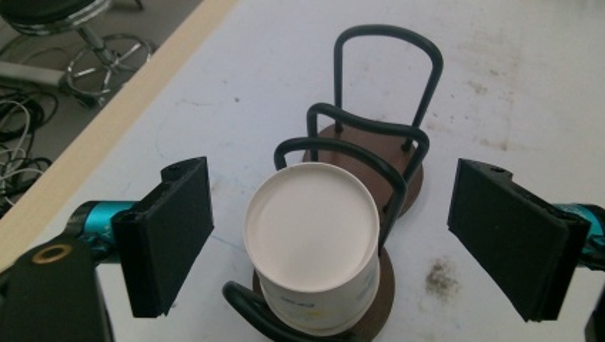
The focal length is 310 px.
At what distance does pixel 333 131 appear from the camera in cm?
29.8

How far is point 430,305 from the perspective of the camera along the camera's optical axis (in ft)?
0.751

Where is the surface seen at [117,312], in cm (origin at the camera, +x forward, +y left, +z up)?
(24.2, 14.6, -11.2)

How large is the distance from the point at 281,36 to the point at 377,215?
0.331m

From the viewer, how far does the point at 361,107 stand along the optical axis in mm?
324

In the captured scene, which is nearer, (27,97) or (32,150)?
(32,150)

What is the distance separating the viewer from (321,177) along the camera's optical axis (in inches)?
5.21

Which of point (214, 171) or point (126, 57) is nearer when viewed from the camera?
point (214, 171)

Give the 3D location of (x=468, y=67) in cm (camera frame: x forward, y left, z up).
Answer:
(34.0, -18.4, 11.4)

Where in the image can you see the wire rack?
(371,164)

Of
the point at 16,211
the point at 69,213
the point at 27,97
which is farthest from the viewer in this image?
the point at 27,97

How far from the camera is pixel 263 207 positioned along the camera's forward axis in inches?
5.08

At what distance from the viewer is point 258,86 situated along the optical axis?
34.9 centimetres

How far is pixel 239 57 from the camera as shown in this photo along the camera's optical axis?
374 mm

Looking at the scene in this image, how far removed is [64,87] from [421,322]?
1.502 meters

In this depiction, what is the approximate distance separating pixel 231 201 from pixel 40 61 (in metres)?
1.618

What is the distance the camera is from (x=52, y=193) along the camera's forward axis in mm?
327
